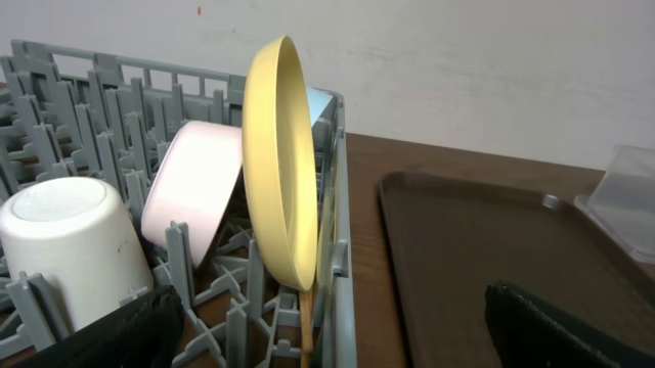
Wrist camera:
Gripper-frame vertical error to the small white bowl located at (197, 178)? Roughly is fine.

24 mm down

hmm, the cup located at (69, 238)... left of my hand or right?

Left

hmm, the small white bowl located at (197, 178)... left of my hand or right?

Left

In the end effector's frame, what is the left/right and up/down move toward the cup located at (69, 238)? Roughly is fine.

144 mm left, 35 mm down

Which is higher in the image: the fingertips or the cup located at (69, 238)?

The cup located at (69, 238)

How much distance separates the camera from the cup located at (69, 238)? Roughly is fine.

182 mm

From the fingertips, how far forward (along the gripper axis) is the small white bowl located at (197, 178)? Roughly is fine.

135 mm

